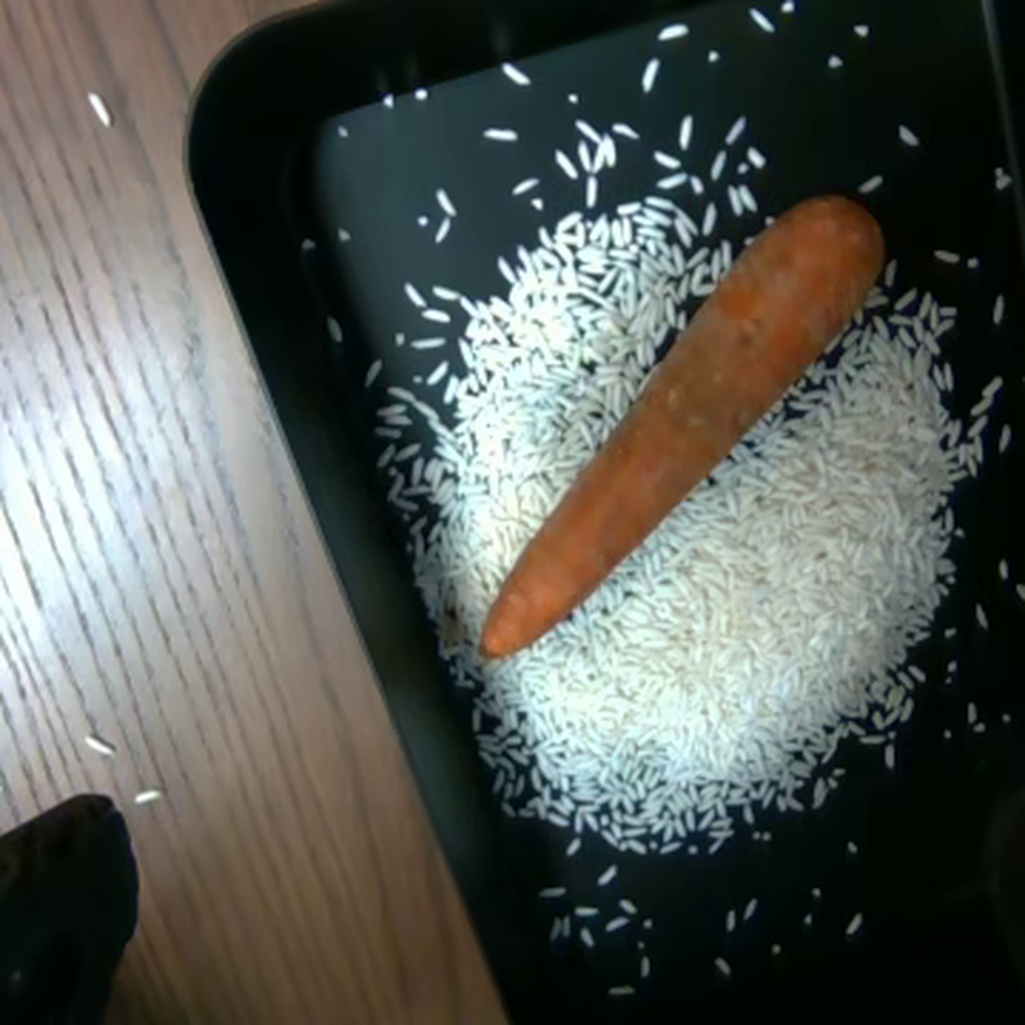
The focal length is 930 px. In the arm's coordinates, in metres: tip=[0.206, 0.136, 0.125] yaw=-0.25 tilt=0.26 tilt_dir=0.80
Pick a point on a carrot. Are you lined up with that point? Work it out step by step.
Carrot: at (781, 308)
Going straight down, the gripper lands at: (479, 526)
Gap right in the picture ≈ 0.062 m
Gap up in the picture ≈ 0.053 m
Picture right, in the arm's axes = (cos(yaw), sin(yaw)) = (cos(-0.25), sin(-0.25)) = (0.969, -0.247)
Picture up, in the arm's axes = (-sin(yaw), cos(yaw)) = (0.247, 0.969)
Move = gap right * picture right + gap up * picture up = 0.062 * (0.969, -0.247) + 0.053 * (0.247, 0.969) = (0.073, 0.036) m
Target = tip + move = (0.206, 0.136) + (0.073, 0.036) = (0.279, 0.172) m
Length of the move = sqrt(0.073^2 + 0.036^2) = 0.081 m
Lined up (within 0.02 m)? 0.081 >= 0.02, so no
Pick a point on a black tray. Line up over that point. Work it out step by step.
Black tray: at (1020, 81)
Going straight down, the gripper lands at: (479, 526)
Gap right in the picture ≈ 0.125 m
Gap up in the picture ≈ 0.105 m
Picture right, in the arm's axes = (cos(yaw), sin(yaw)) = (cos(-0.25), sin(-0.25)) = (0.969, -0.247)
Picture up, in the arm's axes = (-sin(yaw), cos(yaw)) = (0.247, 0.969)
Move = gap right * picture right + gap up * picture up = 0.125 * (0.969, -0.247) + 0.105 * (0.247, 0.969) = (0.147, 0.071) m
Target = tip + move = (0.206, 0.136) + (0.147, 0.071) = (0.353, 0.207) m
Length of the move = sqrt(0.147^2 + 0.071^2) = 0.163 m
Lined up already (within 0.02 m)? 0.163 >= 0.02, so no
